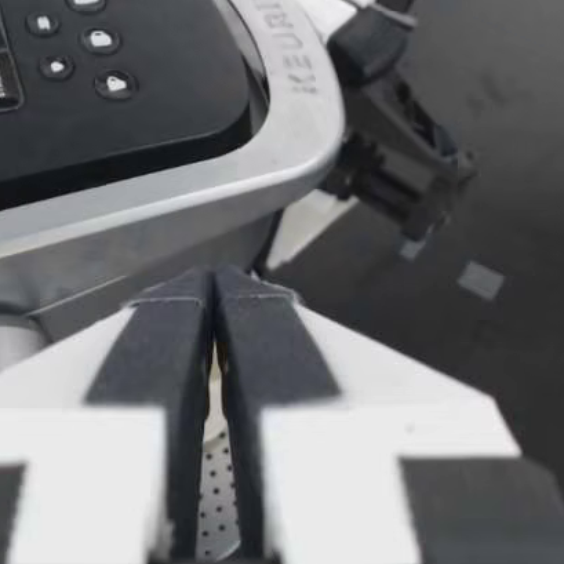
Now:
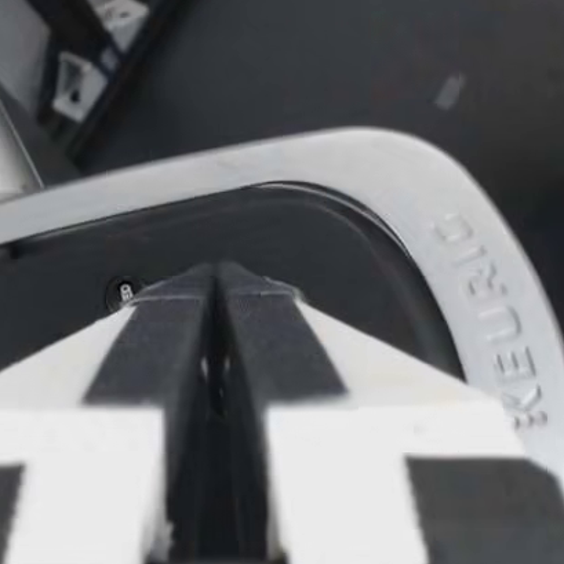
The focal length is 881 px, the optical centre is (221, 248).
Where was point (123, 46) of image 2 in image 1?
hidden
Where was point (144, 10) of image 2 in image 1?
hidden
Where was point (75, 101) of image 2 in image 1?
out of view
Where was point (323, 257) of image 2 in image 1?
out of view
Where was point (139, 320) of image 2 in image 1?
on the gripper
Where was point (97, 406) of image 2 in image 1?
on the gripper
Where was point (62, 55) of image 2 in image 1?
out of view
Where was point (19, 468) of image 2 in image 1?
on the gripper
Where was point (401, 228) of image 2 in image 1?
out of view
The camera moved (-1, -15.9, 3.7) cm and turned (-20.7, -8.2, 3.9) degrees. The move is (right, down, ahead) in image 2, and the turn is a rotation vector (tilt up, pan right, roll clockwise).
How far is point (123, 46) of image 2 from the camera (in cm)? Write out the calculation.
Same point in image 1: hidden, so can't triangulate
Estimated depth ≈ 48.8 cm
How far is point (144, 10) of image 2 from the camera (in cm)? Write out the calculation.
Same point in image 1: hidden, so can't triangulate
Estimated depth ≈ 49.4 cm
